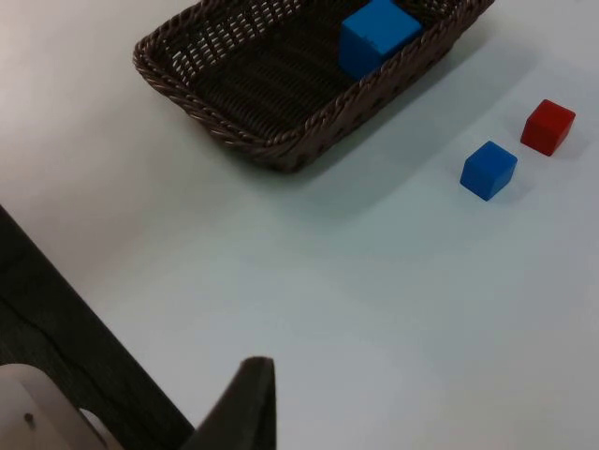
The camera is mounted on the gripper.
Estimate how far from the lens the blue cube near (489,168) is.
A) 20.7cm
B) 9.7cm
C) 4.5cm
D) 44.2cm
D

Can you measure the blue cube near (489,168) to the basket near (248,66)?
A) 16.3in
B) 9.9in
B

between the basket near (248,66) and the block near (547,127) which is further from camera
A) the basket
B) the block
A

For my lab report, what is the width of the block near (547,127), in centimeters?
3.1cm.

